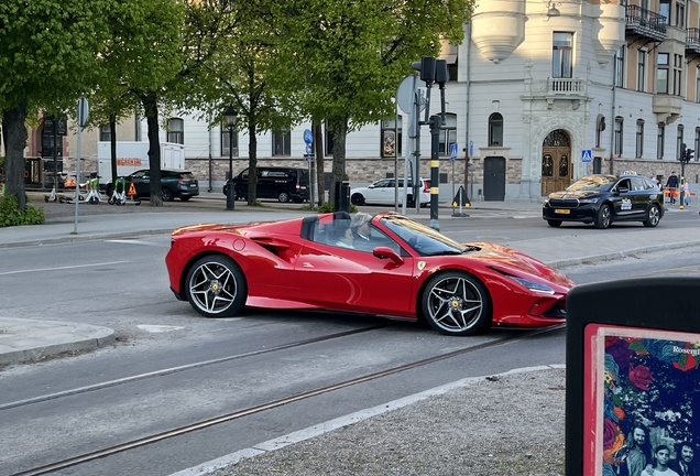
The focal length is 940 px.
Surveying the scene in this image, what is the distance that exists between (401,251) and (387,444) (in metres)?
4.43

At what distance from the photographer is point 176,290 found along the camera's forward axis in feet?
33.7

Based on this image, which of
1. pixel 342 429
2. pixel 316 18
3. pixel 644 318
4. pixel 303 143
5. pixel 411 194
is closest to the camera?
pixel 644 318

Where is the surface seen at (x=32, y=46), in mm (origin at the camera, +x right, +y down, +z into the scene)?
(-7629, -4588, 22594)

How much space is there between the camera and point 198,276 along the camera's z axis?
10094mm

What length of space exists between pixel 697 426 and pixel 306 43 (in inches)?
1216

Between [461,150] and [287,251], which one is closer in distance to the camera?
[287,251]

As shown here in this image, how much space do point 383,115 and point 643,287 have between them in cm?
3077

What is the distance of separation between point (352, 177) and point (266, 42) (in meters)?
18.5

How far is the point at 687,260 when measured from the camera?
18.0 m

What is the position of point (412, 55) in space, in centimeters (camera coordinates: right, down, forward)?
(213, -625, 3225)

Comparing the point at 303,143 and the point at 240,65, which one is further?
the point at 303,143

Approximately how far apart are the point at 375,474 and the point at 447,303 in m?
4.64

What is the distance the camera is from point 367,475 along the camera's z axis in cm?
461

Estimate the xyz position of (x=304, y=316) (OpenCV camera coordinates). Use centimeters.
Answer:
(-50, 86, 1022)

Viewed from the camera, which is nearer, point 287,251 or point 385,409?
point 385,409

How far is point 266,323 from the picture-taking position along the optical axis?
32.1 ft

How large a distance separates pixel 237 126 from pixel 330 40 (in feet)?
33.8

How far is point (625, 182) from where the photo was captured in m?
27.5

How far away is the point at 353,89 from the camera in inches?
1258

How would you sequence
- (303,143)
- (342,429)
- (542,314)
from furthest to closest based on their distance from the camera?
(303,143)
(542,314)
(342,429)

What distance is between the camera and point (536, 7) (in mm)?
47594

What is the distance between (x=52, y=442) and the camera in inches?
216
